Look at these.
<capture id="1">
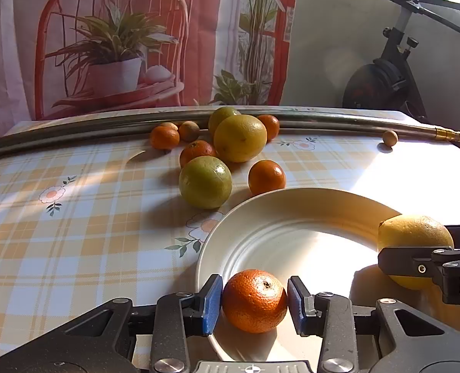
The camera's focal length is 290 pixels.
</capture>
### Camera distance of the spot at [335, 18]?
About 129.6 centimetres.

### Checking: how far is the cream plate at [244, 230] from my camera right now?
About 21.0 centimetres.

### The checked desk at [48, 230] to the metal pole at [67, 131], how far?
About 18.9 centimetres.

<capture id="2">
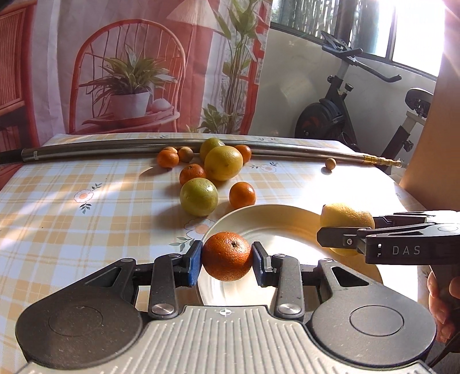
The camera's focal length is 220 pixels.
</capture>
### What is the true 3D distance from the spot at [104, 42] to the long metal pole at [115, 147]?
About 37.7 centimetres.

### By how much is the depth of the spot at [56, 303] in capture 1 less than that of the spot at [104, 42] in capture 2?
26.1 centimetres.

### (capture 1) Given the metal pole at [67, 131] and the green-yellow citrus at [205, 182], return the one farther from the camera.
The metal pole.

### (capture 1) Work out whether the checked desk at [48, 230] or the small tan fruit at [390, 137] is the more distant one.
The small tan fruit.

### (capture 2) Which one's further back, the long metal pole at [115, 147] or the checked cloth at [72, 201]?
The long metal pole.

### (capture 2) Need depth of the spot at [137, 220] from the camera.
About 24.1 centimetres.

